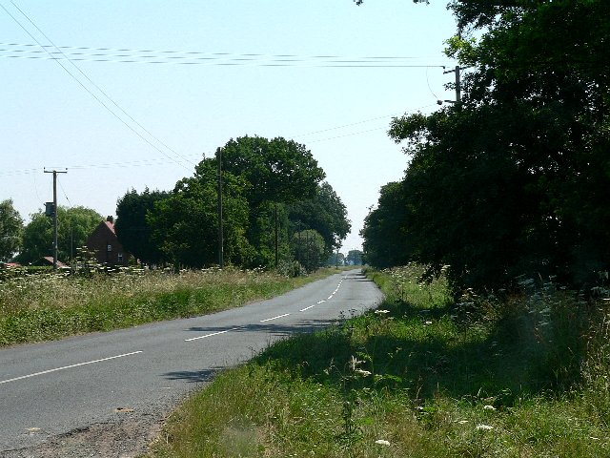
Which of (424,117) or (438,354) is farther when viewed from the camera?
(424,117)

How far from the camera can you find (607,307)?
39.5 feet

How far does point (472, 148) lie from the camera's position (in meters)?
21.7

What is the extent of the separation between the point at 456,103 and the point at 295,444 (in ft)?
58.8

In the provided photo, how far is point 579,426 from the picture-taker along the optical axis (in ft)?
26.0

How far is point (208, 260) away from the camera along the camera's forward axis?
207 feet

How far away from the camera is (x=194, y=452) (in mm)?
7051

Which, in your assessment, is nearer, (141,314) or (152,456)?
(152,456)

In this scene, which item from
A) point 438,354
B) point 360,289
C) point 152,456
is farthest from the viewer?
point 360,289

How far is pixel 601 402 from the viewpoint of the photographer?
344 inches

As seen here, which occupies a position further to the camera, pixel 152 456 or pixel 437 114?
pixel 437 114

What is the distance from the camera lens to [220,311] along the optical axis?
32656 mm

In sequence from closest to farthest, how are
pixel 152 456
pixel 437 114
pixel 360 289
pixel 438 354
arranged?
pixel 152 456 → pixel 438 354 → pixel 437 114 → pixel 360 289

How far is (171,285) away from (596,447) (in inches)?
1020

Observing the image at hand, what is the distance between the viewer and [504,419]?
28.3 feet

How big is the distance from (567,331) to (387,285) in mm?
42044

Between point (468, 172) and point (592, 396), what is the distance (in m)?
12.0

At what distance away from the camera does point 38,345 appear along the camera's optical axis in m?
18.3

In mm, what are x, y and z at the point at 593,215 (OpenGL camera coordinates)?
(5939, 285, -15633)

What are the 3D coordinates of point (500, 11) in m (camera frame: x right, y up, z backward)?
(5.36, 5.93, -20.77)

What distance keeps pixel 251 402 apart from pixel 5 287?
611 inches

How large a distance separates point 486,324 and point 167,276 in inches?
812

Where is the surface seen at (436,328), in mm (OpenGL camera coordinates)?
(2987, -2270, -17297)
